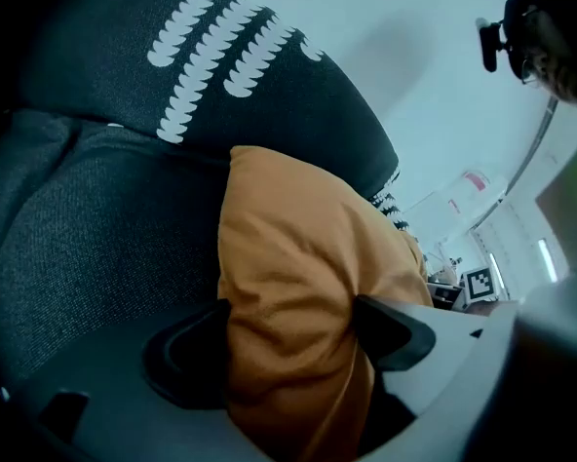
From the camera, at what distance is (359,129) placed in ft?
0.883

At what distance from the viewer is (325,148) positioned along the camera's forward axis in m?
0.275

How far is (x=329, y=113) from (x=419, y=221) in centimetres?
87.4

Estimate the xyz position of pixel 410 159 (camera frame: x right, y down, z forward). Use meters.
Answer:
(0.491, -0.290, 0.448)

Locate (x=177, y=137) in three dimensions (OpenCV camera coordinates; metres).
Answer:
(-0.176, -0.146, 0.177)

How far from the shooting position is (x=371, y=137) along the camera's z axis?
0.969 feet

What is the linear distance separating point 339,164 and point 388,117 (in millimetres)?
242

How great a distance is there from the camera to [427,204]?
2.204ft

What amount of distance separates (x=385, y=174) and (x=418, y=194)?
526 millimetres

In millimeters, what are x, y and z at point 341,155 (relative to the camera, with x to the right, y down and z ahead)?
(120, -172, 298)

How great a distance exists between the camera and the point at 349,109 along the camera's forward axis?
23.4cm

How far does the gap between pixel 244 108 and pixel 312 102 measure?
120mm

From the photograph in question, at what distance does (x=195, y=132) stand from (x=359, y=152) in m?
0.343

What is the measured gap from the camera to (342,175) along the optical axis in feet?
1.099

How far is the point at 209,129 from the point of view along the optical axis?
0.187 meters

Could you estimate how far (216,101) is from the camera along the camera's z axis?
0.542 ft

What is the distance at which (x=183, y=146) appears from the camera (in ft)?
0.620
